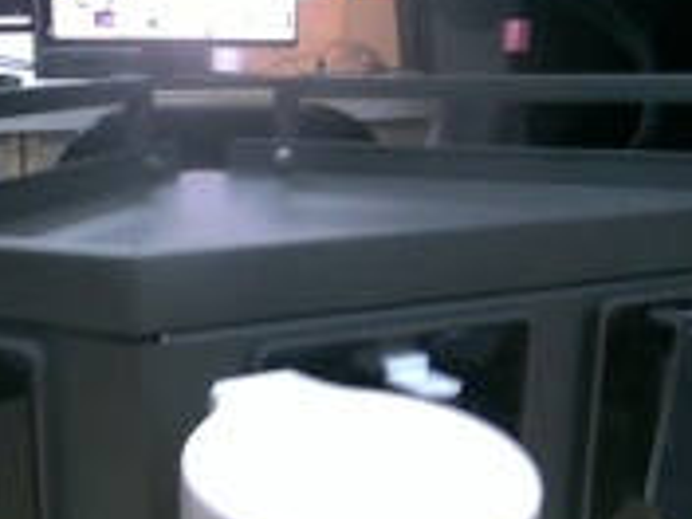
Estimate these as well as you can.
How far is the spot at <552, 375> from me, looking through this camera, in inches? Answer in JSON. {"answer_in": 9.6}
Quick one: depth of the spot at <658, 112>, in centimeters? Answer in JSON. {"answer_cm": 165.9}
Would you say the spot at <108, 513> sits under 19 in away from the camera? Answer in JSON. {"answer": true}
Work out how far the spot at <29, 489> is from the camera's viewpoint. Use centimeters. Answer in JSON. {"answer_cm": 19.8}
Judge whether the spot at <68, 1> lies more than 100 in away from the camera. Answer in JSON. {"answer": false}
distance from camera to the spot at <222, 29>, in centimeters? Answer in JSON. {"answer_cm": 197.6}
